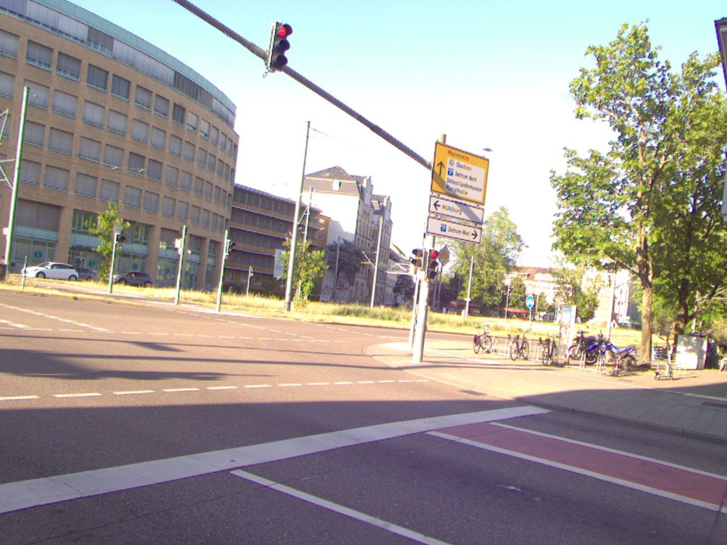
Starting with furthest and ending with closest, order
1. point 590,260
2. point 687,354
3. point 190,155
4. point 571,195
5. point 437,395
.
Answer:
point 190,155 > point 687,354 > point 571,195 > point 590,260 > point 437,395

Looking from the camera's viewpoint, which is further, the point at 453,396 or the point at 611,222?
the point at 611,222

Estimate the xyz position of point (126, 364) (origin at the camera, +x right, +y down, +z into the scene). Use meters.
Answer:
(-3.78, 1.44, 10.15)

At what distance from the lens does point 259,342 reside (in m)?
17.2

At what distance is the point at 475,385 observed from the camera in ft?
44.5

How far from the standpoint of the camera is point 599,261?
1020 inches

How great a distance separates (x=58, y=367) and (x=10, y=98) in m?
59.6

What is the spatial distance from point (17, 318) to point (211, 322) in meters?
7.32

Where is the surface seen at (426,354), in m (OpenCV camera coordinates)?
(2.17, 2.70, 20.31)

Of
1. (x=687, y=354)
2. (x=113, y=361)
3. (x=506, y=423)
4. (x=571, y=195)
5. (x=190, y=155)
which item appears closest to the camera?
(x=506, y=423)

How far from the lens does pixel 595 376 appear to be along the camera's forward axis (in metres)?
20.1

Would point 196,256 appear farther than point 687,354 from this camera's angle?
Yes

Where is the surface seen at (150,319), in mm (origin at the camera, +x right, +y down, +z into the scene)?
(-6599, 1454, 19666)

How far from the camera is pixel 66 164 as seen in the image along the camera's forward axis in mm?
63203

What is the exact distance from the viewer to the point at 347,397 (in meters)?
9.55

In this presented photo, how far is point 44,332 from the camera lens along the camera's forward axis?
1297 cm

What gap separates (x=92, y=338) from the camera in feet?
43.1

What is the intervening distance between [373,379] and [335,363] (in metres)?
2.45

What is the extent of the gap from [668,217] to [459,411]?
82.9 ft

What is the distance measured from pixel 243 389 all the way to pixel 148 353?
3.57 meters

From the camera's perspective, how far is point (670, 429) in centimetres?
1022

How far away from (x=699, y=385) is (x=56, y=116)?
61455 mm

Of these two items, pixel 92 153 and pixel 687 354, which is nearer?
pixel 687 354
